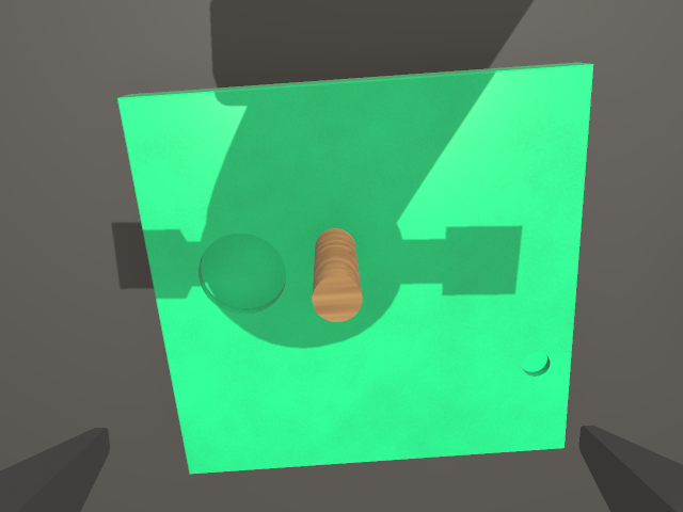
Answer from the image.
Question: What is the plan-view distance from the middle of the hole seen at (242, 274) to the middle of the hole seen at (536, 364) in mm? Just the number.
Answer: 126

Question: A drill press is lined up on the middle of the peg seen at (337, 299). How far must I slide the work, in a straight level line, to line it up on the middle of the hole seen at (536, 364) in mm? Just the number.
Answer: 98

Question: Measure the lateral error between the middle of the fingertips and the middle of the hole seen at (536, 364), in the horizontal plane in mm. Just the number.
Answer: 100

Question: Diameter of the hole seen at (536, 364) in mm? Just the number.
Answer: 11

